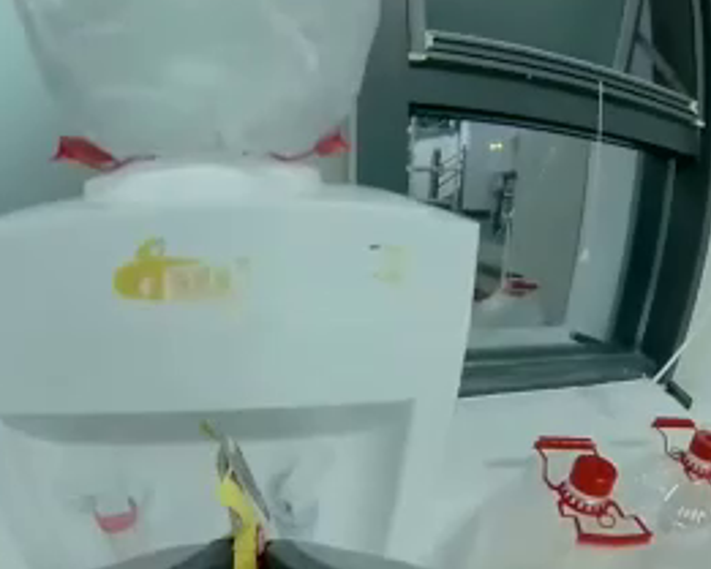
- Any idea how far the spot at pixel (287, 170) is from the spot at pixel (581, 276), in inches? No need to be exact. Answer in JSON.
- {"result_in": 59}
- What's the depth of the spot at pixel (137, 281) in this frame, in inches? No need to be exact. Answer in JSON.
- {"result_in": 7}
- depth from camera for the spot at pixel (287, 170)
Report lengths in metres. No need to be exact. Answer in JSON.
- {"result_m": 0.27}
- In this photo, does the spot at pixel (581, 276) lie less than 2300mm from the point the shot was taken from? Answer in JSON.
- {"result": true}
